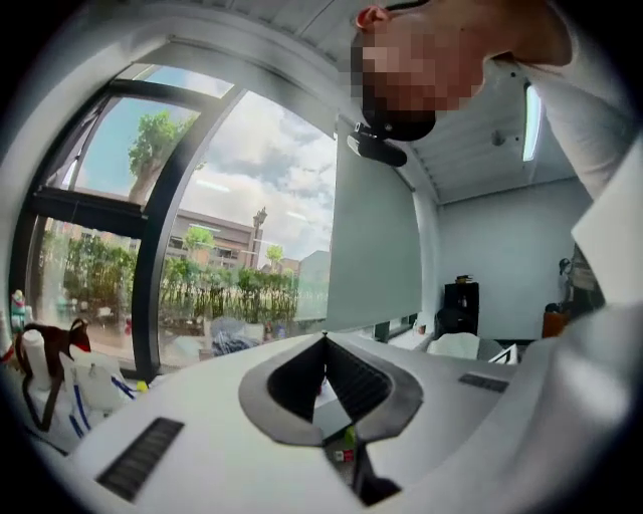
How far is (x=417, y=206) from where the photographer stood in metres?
2.064

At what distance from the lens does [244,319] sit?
0.705 m

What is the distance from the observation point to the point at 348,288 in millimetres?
923

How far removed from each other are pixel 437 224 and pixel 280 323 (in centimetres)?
286.4

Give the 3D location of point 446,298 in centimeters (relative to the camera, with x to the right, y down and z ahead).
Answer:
(195.3, 61.7, 192.6)

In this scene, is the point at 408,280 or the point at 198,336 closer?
the point at 198,336

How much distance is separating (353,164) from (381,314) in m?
1.260

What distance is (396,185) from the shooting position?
5.503 ft

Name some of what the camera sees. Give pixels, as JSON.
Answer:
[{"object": "small green-and-red scrap", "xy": [349, 456]}]

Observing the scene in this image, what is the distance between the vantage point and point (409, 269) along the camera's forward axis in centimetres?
156.1

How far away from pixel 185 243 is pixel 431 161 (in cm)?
298.3

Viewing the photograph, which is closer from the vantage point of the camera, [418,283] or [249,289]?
[249,289]

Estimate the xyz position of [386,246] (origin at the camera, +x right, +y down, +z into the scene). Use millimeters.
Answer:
(578, -112, 1278)

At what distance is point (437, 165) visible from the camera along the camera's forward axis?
1.811 metres

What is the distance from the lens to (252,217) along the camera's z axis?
72.6 cm

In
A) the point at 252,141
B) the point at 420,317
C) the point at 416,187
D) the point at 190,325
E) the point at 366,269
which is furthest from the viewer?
the point at 416,187

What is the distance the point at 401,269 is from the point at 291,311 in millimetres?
1151

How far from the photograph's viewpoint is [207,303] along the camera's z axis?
0.600 m
